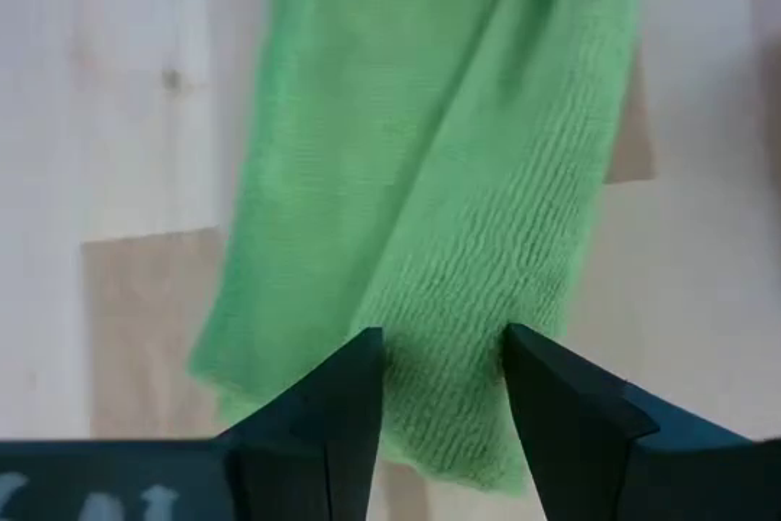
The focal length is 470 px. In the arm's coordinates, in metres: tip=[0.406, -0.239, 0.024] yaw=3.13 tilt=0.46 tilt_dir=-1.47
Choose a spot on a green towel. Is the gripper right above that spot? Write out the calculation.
Green towel: at (440, 102)
Going straight down, the gripper lands at: (440, 346)
Error right in the image ≈ 0.001 m
Error up in the image ≈ 0.067 m
Image right, in the arm's axes = (cos(yaw), sin(yaw)) = (cos(3.13), sin(3.13)) = (-1.000, 0.012)
Image up, in the arm's axes = (-sin(yaw), cos(yaw)) = (-0.012, -1.000)
Move = error right × image right + error up × image up = 0.001 × (-1.000, 0.012) + 0.067 × (-0.012, -1.000) = (-0.002, -0.067) m
Goal = tip + move = (0.406, -0.239) + (-0.002, -0.067) = (0.404, -0.306) m
Length of the move = √((-0.002)² + (-0.067)²) = 0.067 m
Lined up (within 0.02 m)? 0.067 ≥ 0.02, so no
